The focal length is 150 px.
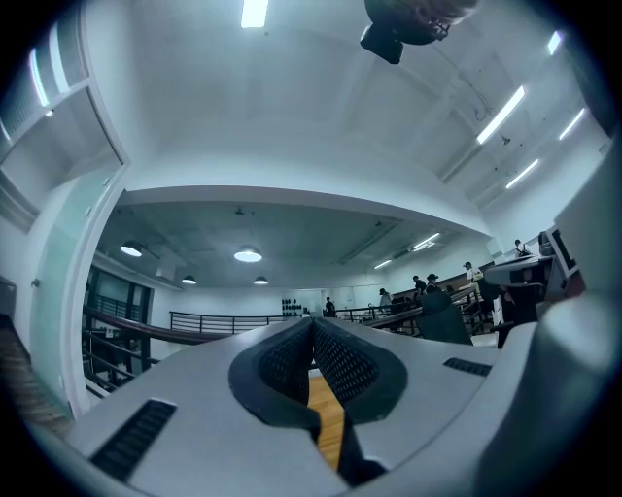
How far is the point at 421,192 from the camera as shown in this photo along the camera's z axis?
2.064 meters

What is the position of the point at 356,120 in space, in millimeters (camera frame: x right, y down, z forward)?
(762, -2171, 2013)

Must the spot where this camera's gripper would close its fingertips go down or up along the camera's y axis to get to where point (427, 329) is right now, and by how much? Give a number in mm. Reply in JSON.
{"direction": "down", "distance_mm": 553}

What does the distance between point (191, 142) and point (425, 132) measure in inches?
155.70

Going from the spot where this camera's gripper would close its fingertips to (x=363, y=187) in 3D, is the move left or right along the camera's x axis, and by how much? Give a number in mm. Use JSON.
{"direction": "right", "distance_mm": 613}

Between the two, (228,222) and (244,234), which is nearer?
(228,222)

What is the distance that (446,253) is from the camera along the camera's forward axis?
436.6 centimetres

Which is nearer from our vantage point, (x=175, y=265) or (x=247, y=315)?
(x=175, y=265)

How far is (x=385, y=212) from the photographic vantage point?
1.727m

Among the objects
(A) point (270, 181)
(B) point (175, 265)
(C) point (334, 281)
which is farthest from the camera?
(C) point (334, 281)

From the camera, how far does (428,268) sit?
4.867 metres

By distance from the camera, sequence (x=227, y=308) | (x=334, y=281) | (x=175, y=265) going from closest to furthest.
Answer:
(x=175, y=265)
(x=227, y=308)
(x=334, y=281)

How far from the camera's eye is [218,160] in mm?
1290

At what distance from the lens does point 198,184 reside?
3.598ft

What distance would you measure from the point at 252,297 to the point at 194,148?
17.958ft

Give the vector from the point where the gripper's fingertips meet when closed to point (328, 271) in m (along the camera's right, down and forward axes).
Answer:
(0.706, 1.039, 6.287)

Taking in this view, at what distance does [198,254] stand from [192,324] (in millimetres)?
2954

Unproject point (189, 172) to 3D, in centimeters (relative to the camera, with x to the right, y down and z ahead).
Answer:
(-124.6, -75.8, 114.0)

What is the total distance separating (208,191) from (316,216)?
2.615m

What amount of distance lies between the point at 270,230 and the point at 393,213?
117.63 inches

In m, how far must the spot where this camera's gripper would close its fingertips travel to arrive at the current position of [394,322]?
1.354

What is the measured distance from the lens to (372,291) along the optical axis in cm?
660.3

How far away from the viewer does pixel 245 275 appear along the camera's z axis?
18.057 ft

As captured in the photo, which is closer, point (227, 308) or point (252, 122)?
point (252, 122)

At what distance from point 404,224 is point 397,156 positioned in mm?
2211

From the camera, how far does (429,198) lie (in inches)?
81.53

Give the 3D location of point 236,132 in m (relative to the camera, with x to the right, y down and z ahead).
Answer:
(-1.024, -1.562, 1.576)
